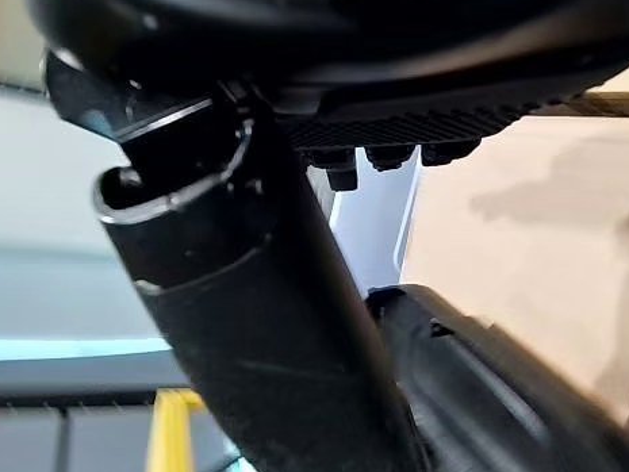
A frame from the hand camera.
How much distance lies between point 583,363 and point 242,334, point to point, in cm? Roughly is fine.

about 20 centimetres

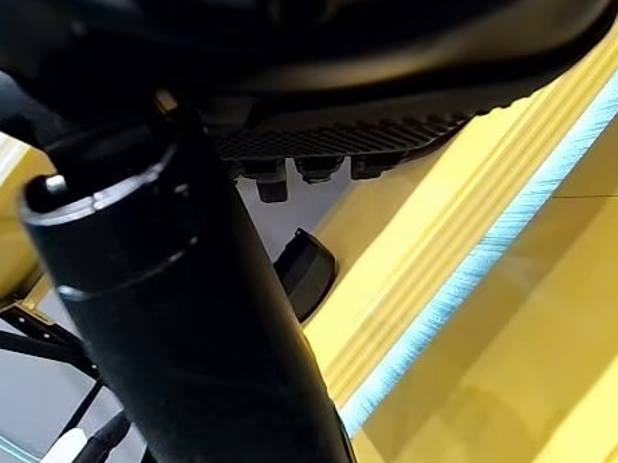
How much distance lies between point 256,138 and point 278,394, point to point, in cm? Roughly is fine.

about 4 centimetres

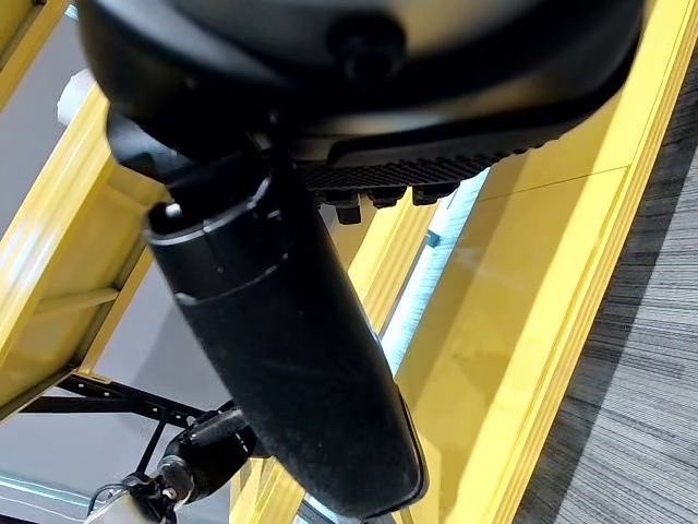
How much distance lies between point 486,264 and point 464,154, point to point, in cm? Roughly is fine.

about 80 centimetres

